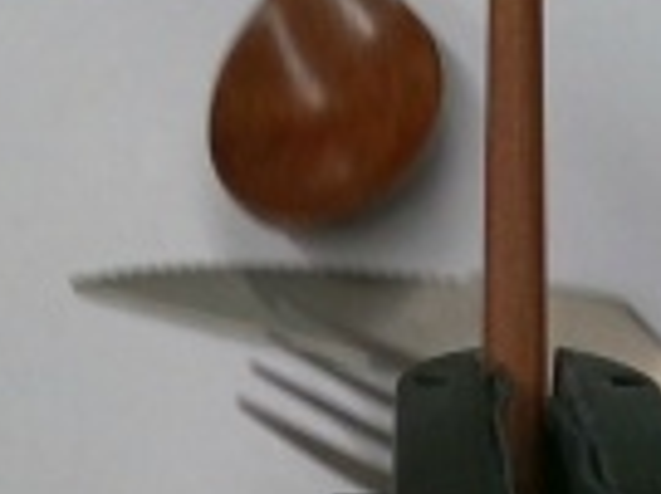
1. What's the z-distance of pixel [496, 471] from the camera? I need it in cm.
8.1 cm.
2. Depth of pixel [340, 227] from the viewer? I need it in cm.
18.6 cm.
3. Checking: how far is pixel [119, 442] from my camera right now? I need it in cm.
17.2 cm.
